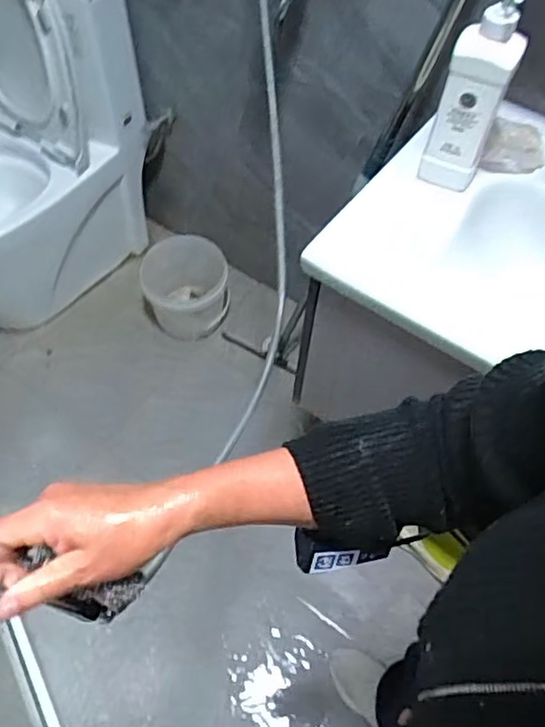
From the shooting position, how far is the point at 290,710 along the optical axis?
1242 millimetres

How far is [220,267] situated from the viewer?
179.2 centimetres

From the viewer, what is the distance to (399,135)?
1.181m

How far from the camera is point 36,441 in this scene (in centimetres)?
160.2

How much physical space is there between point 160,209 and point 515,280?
1222 mm

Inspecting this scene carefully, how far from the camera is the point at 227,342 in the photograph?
174.7cm

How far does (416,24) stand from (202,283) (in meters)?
0.936

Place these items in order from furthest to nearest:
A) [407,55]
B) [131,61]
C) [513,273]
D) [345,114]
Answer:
[131,61], [345,114], [407,55], [513,273]

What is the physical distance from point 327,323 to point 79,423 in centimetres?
92.8

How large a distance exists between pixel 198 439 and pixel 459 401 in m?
1.277

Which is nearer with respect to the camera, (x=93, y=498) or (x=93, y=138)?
(x=93, y=498)

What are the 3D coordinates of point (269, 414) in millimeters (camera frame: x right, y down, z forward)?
(-9, 139, 1688)

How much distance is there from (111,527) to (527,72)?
0.868 metres

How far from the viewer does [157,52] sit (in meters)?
1.488

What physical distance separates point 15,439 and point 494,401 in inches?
56.96

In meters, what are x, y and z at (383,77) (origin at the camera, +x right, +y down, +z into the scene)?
(0.199, -0.513, 1.140)

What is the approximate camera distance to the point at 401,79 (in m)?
1.141

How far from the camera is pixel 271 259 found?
1797 mm

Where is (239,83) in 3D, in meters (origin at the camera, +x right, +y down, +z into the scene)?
(-0.076, -0.640, 1.443)

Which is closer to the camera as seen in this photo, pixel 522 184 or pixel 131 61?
pixel 522 184

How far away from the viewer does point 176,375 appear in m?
1.722

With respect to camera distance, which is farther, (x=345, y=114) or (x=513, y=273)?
(x=345, y=114)

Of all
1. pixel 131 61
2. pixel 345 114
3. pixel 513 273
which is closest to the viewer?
pixel 513 273
